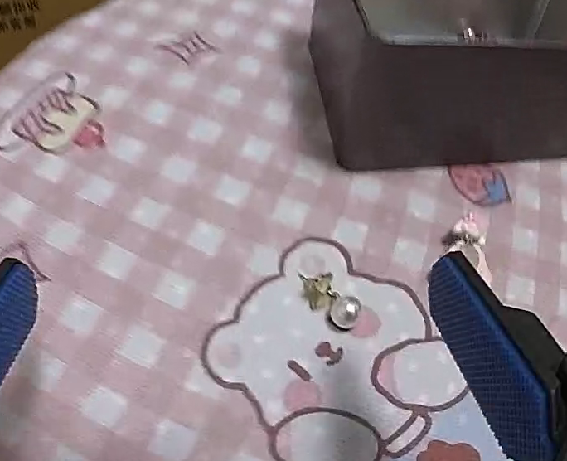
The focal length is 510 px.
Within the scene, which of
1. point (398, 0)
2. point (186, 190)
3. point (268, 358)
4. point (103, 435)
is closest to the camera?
point (103, 435)

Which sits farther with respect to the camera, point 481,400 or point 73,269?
point 73,269

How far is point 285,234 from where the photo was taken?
191mm

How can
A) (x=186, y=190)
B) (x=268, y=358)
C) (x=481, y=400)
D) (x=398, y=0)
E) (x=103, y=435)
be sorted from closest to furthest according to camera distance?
1. (x=481, y=400)
2. (x=103, y=435)
3. (x=268, y=358)
4. (x=186, y=190)
5. (x=398, y=0)

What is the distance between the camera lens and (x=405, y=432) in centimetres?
15.3

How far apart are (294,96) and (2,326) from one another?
17.3cm

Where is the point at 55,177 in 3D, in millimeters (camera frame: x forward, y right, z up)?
(193, -92, 19)

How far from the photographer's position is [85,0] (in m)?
0.919

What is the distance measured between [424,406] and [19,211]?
163 millimetres

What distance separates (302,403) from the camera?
0.157 meters

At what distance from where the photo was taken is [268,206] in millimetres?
197

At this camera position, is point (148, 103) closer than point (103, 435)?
No

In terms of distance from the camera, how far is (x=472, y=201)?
0.207 metres

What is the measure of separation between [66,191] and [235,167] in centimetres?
6.9

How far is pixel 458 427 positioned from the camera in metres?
0.155

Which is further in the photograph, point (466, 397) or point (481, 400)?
point (466, 397)

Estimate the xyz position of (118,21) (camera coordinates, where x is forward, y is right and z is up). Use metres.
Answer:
(0.252, -0.090, 0.112)

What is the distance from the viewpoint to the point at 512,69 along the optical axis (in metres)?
0.172

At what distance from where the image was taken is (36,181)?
0.191 m

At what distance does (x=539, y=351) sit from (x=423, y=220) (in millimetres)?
121

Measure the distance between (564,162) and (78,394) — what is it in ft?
0.755

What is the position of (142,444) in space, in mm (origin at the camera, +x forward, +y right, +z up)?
(143, -40, -67)

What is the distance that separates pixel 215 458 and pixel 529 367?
0.326 feet
